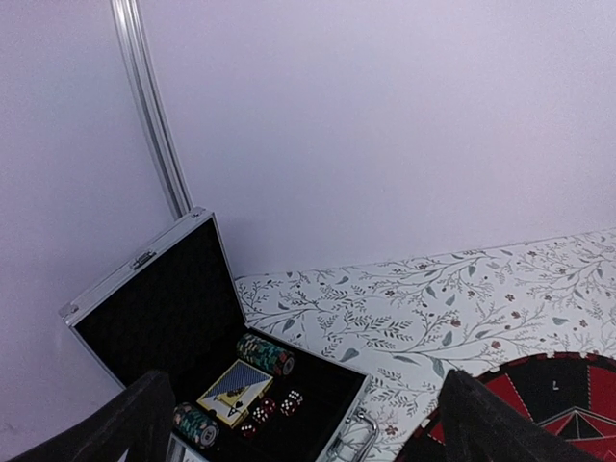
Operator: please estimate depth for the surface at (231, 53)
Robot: 0.435 m
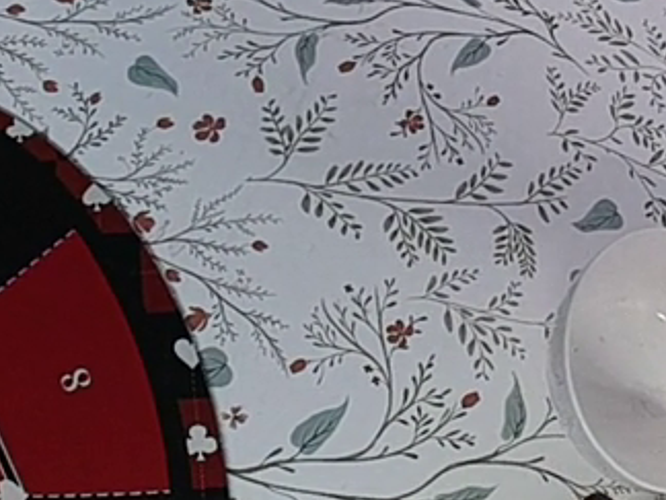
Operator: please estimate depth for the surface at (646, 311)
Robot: 0.324 m
